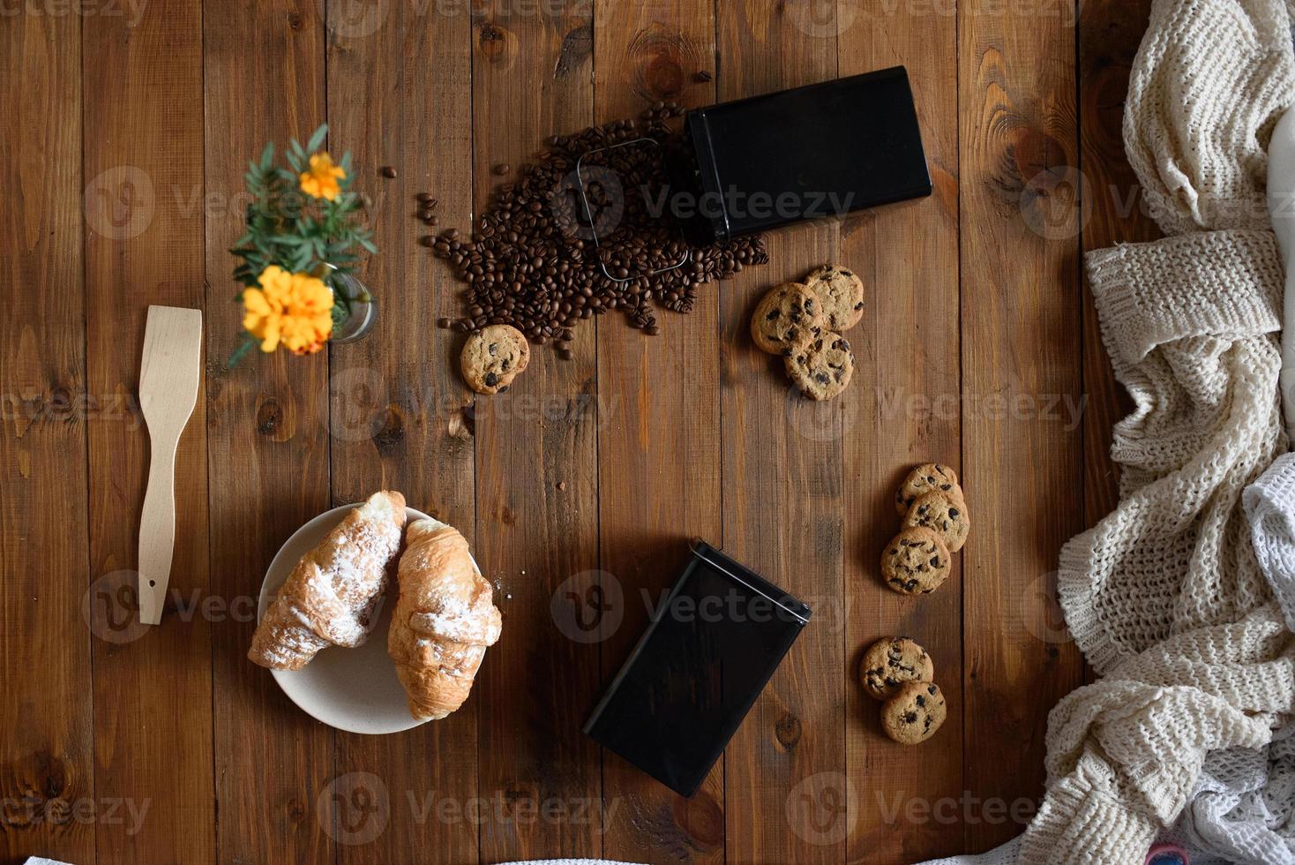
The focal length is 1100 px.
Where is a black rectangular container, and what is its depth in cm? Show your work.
Position in the image: (696, 668)
Endpoints: (636, 764), (758, 575)
Apparent size = sqrt((758 - 636)**2 + (764 - 575)**2) = 225 px
Actual size ~ 19.2 cm
Depth = focal length * actual size / apparent size = 1100 * 19.2 / 225 = 93.9 cm
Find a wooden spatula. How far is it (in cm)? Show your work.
Position in the image: (165, 437)
Endpoints: (149, 623), (175, 307)
Apparent size = sqrt((175 - 149)**2 + (623 - 307)**2) = 317 px
Actual size ~ 28.4 cm
Depth = focal length * actual size / apparent size = 1100 * 28.4 / 317 = 98.5 cm
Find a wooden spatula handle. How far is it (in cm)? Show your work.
Position in the image: (157, 531)
Endpoints: (151, 623), (165, 440)
Apparent size = sqrt((165 - 151)**2 + (623 - 440)**2) = 184 px
Actual size ~ 16.4 cm
Depth = focal length * actual size / apparent size = 1100 * 16.4 / 184 = 98.0 cm
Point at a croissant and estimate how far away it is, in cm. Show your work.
Position in the image: (439, 620)
Endpoints: (437, 718), (439, 522)
Apparent size = sqrt((439 - 437)**2 + (718 - 522)**2) = 196 px
Actual size ~ 15.9 cm
Depth = focal length * actual size / apparent size = 1100 * 15.9 / 196 = 89.2 cm
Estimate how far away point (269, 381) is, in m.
0.992
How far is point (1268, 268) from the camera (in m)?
0.953
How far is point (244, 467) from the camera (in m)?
0.994
